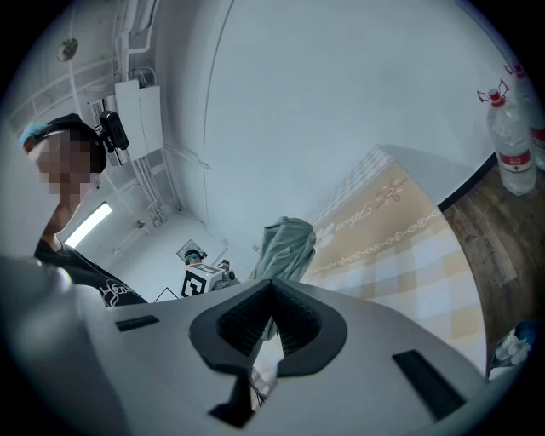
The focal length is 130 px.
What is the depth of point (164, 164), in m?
1.474
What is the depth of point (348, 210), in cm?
45.4
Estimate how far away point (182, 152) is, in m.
1.253
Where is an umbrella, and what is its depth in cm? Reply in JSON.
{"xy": [285, 247], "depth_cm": 18.8}
